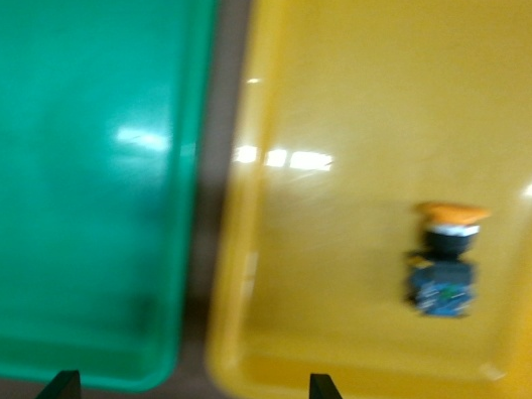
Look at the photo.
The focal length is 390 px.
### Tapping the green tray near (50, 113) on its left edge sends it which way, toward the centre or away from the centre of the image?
toward the centre

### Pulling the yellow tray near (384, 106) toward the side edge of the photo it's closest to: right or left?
right

